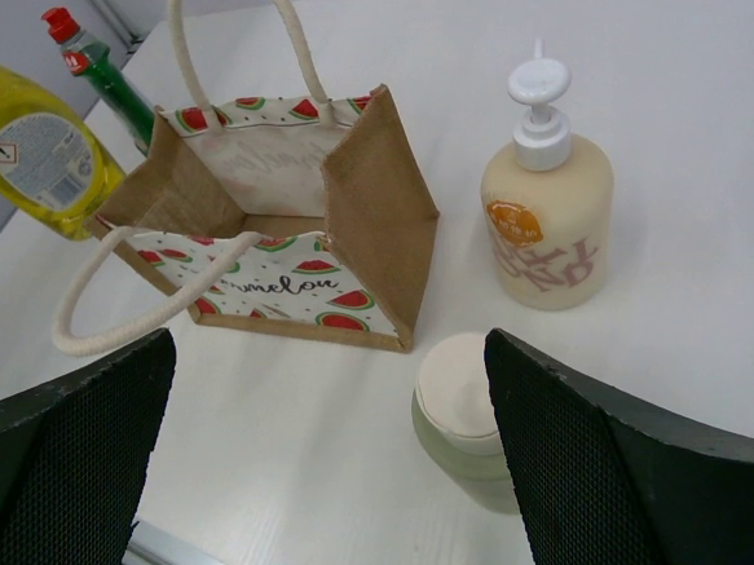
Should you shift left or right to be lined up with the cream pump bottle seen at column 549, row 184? Right
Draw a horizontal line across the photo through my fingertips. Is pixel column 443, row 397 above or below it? Below
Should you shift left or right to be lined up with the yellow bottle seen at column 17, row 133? Left
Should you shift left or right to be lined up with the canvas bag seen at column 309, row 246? Left
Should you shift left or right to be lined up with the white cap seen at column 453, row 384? Right
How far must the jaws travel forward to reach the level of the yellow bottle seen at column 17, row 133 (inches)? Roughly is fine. 10 inches
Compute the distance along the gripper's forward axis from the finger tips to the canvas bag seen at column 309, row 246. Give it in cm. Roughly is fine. 12 centimeters
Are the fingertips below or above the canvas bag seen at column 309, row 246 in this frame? Below
